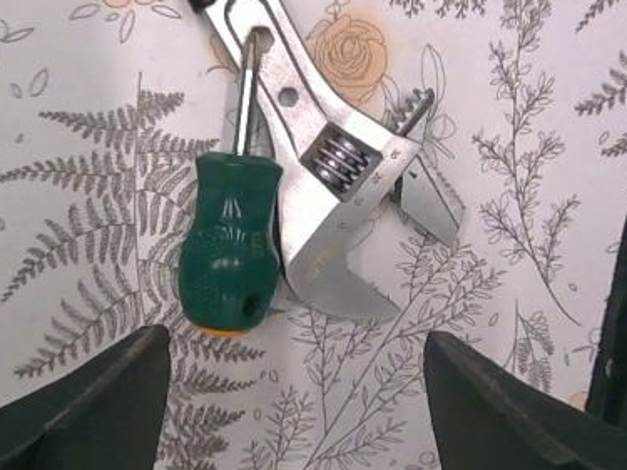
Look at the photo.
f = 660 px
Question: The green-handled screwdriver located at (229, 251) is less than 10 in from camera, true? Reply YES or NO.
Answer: YES

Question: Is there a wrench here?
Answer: Yes, there is a silver adjustable wrench.

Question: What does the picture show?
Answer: A green-handled screwdriver and a silver adjustable wrench lie together on a pale botanical-print surface, with dark gripper fingers at the bottom.

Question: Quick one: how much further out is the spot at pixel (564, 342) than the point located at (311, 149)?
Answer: 1.3 in

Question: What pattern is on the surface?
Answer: It has ferns, leafy sprigs and flowers on a pale background.

